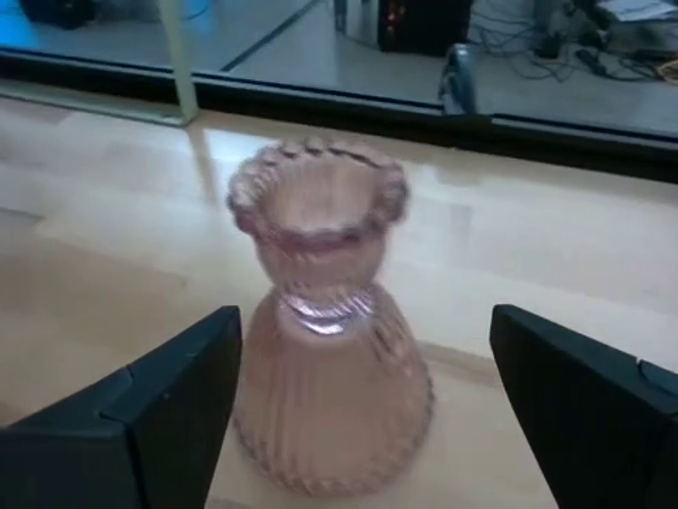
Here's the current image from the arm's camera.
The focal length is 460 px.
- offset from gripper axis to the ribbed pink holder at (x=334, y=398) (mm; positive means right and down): -10, +30
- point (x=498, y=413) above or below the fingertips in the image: below
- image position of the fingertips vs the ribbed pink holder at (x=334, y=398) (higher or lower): higher
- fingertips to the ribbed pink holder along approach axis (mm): 13
